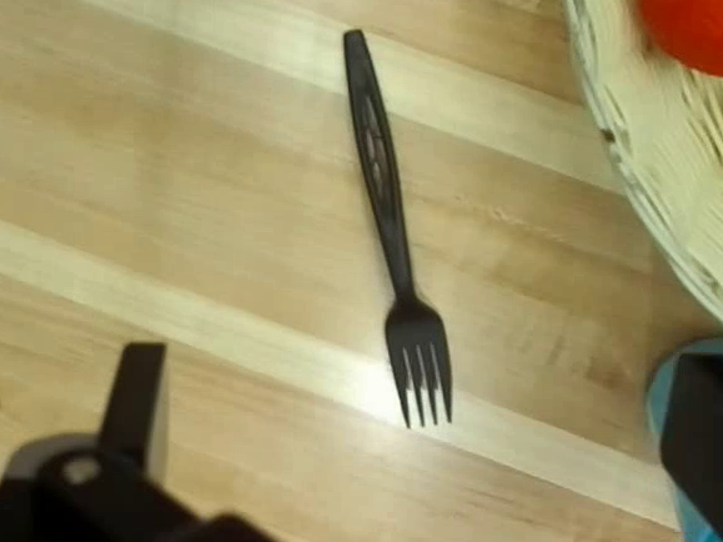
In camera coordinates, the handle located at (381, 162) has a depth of three hundred seventy-one millimetres.
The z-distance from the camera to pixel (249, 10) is three hundred fifty-nine millimetres.
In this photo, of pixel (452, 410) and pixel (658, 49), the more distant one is pixel (452, 410).
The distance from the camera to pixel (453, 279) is three hundred ninety-two millimetres.
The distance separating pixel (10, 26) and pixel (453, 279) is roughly two hundred thirteen millimetres.
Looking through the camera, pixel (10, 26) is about three hundred sixty-nine millimetres away.
